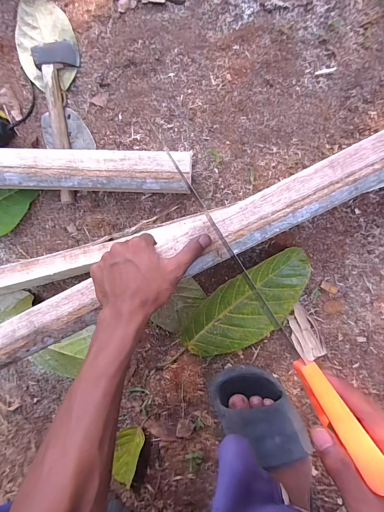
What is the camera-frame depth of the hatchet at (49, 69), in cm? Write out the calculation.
Edge pixels: (41, 44), (73, 201)
Real size across the line of sight ≈ 26.6 cm
Apparent size = √((73 - 41)² + (201 - 44)²) = 160 px
Focal length ≈ 290 px
Distance from the camera = focal length · real size / apparent size = 290 · 26.6 / 160 = 48.2 cm
